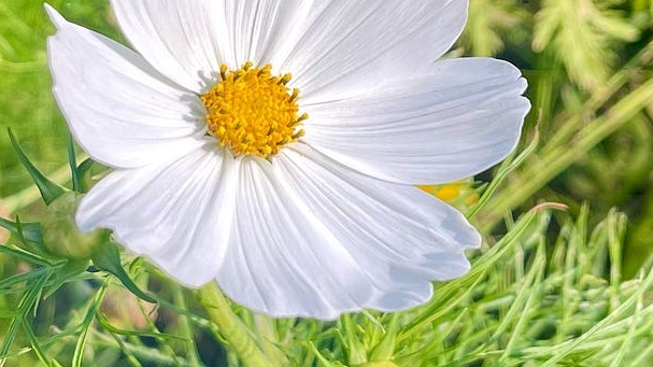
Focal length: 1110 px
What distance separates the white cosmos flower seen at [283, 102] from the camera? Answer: about 0.166 m
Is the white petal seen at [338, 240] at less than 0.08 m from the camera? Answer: no
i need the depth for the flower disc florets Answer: about 0.161 m
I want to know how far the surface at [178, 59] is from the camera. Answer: about 0.161 m
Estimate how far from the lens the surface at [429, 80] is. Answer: about 0.163 m
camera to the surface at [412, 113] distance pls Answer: about 0.165 m
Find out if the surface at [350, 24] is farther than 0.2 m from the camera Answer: no
